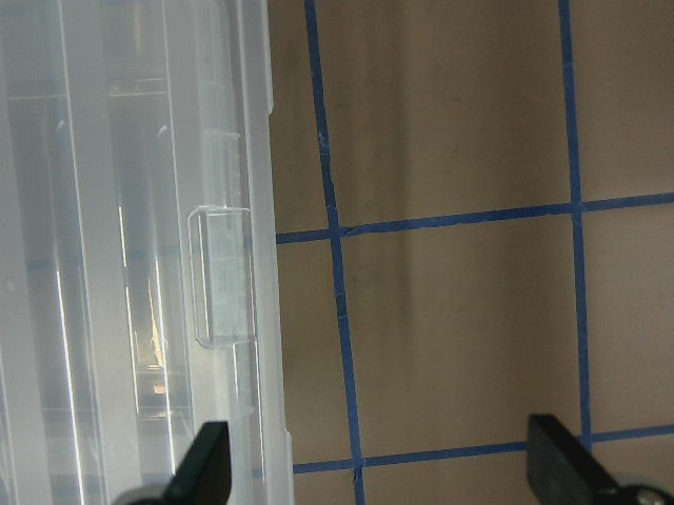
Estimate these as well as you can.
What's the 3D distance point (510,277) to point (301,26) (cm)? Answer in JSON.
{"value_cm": 31.4}
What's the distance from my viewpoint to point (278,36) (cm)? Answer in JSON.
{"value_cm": 45.6}
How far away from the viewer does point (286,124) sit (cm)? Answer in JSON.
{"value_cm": 46.5}
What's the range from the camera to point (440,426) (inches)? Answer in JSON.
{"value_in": 19.6}
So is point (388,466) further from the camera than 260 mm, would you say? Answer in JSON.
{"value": true}
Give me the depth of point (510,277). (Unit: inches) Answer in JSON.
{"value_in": 19.0}
